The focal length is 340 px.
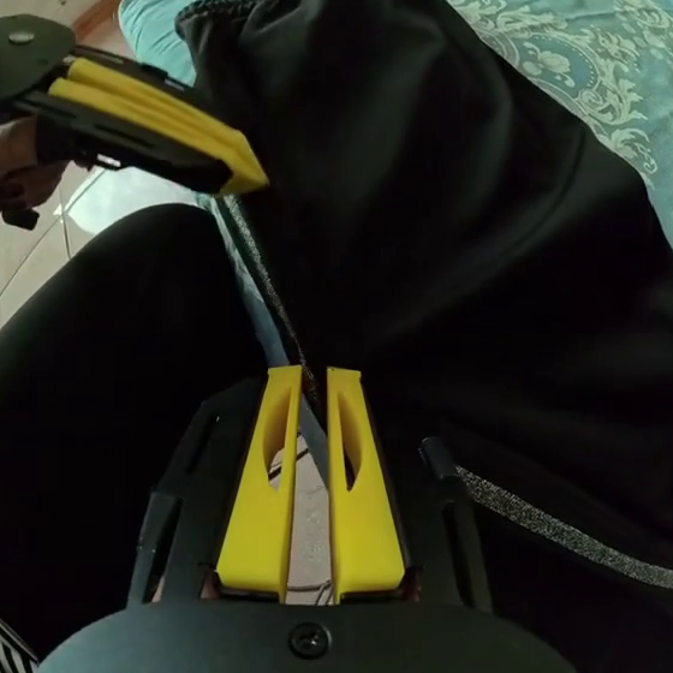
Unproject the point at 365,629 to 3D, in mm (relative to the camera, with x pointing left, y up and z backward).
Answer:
(-6, -46, -41)

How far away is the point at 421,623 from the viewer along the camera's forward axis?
0.04 metres

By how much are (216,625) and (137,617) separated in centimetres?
1.4

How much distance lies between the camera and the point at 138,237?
258 mm

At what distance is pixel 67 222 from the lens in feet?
4.55

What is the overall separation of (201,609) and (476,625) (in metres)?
0.05

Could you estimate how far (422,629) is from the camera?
4.1 cm

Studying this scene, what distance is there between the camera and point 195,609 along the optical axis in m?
0.04

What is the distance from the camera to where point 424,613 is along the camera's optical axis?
0.04 metres

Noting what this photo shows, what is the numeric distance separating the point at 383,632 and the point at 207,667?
0.095 feet

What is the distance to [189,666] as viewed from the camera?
0.106 feet

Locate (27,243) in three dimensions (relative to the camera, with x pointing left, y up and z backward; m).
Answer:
(1.791, 0.638, -1.467)

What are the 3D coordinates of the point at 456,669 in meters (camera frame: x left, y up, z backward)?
(-0.021, -0.051, -0.035)

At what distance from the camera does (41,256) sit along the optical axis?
140.1 cm

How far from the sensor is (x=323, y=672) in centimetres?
3.5
